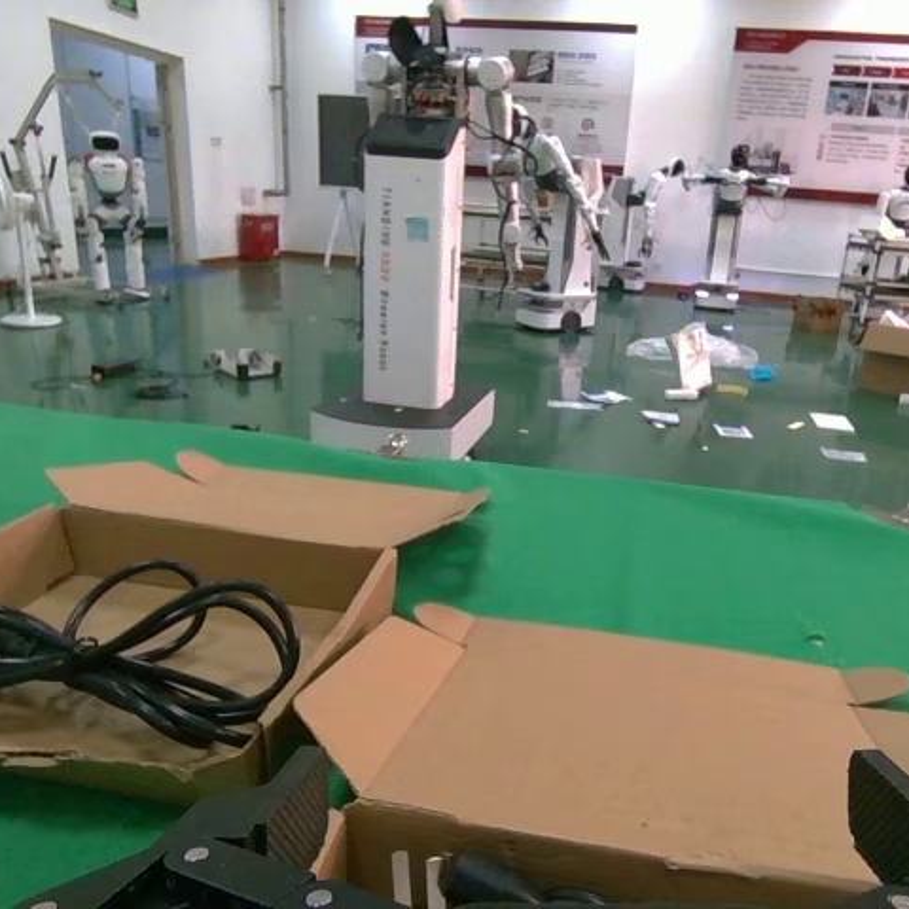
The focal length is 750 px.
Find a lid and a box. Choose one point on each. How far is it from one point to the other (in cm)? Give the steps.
Lid: pixel (273, 502), depth ≈ 63.5 cm
Box: pixel (303, 534), depth ≈ 51.1 cm
Difference in the image plane ≈ 6.6 cm
Depth difference = 63.5 − 51.1 = 12.4 cm
Straight-line distance = √(difference in the image plane² + depth difference²) = √(6.6² + 12.4²) = 14.0 cm
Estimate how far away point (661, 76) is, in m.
6.374
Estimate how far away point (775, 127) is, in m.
6.300
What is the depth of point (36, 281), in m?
5.268
